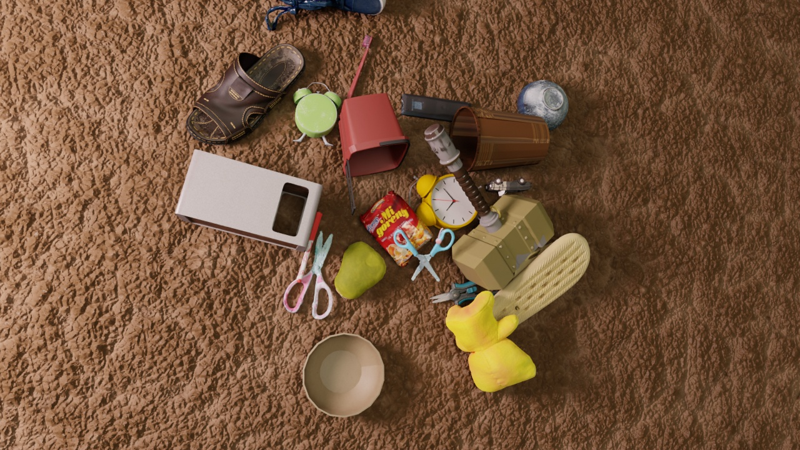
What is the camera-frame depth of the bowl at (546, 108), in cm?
123.2
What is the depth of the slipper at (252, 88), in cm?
108.4
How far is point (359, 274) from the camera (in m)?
1.079
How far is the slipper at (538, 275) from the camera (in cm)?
117.3
